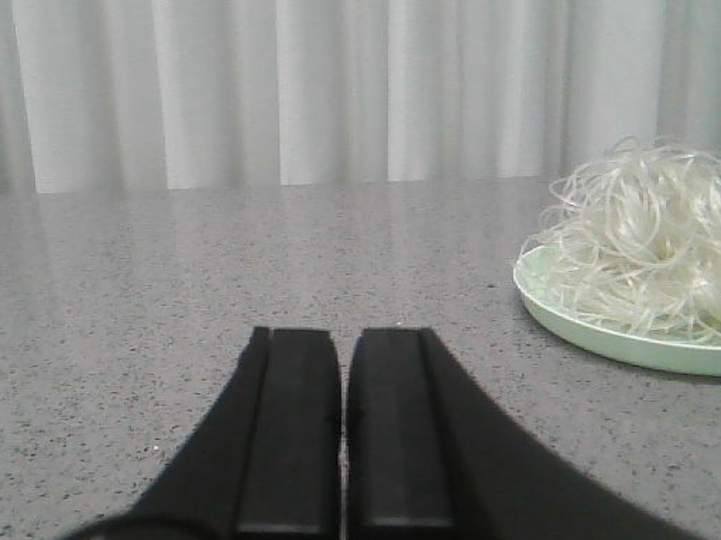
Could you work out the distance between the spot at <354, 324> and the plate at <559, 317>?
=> about 120 mm
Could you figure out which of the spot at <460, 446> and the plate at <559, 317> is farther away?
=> the plate at <559, 317>
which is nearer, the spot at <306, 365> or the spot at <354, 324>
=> the spot at <306, 365>
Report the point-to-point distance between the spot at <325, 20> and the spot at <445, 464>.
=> about 722 mm
